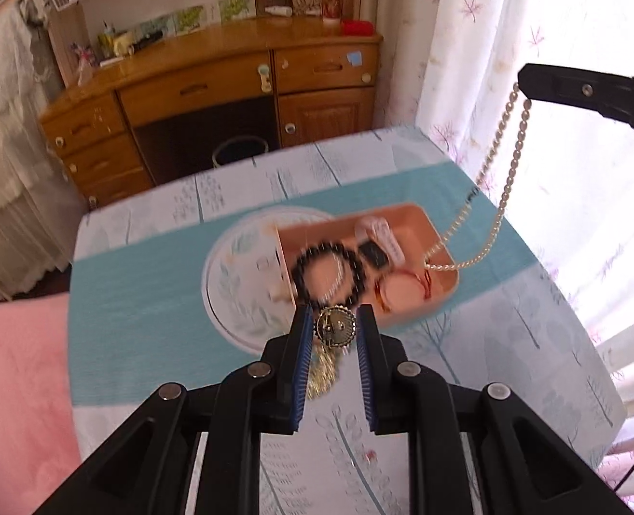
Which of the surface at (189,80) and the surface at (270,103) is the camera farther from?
the surface at (270,103)

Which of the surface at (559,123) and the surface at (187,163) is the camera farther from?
the surface at (187,163)

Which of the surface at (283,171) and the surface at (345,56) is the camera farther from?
the surface at (345,56)

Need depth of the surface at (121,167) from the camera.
about 85.5 centimetres

